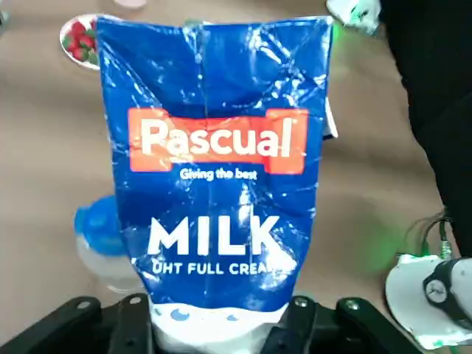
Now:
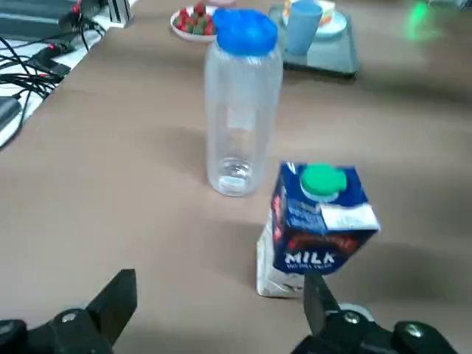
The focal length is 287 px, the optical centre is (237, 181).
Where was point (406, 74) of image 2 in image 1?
hidden
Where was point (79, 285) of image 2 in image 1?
out of view
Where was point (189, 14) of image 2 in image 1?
[85, 28]
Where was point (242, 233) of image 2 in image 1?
hidden
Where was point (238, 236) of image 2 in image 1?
hidden
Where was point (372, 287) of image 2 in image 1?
out of view
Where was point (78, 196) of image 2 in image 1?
out of view
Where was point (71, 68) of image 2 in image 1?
out of view
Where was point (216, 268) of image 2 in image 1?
out of view
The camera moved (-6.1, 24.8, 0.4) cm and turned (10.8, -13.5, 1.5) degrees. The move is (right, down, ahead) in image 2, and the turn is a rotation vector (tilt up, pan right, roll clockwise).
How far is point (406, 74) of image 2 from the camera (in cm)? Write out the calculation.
In image 1: hidden, so can't triangulate
Depth ≈ 71.7 cm
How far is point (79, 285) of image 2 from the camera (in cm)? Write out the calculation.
In image 1: out of view, so can't triangulate
Depth ≈ 36.3 cm
